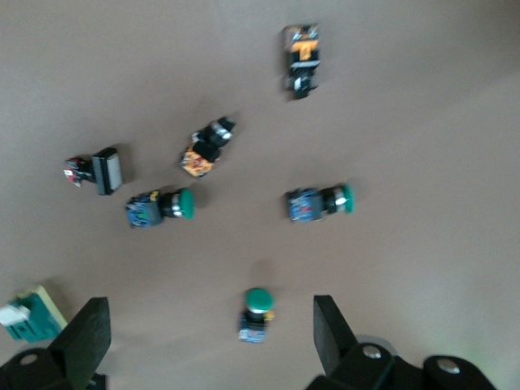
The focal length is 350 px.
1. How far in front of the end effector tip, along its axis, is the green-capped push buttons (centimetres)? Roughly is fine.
26 cm
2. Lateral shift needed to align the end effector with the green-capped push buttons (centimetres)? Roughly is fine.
12 cm to the right
